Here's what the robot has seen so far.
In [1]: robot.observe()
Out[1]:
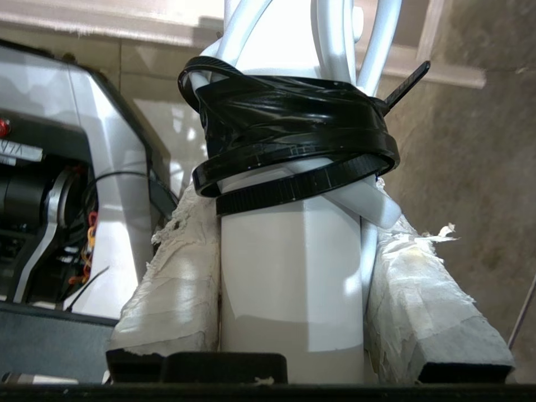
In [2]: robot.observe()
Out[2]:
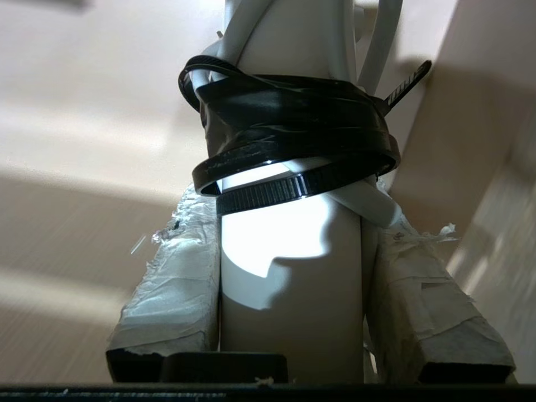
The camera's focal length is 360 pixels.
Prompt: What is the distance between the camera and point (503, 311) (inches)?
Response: 12.3 inches

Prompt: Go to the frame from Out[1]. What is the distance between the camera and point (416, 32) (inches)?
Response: 17.9 inches

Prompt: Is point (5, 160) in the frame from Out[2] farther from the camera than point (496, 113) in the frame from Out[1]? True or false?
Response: False

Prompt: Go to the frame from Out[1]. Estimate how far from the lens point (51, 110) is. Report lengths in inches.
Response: 21.1 inches

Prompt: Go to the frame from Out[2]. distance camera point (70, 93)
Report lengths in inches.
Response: 10.8 inches

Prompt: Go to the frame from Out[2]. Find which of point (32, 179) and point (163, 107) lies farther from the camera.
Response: Point (32, 179)

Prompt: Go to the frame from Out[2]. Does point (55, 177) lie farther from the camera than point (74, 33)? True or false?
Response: True

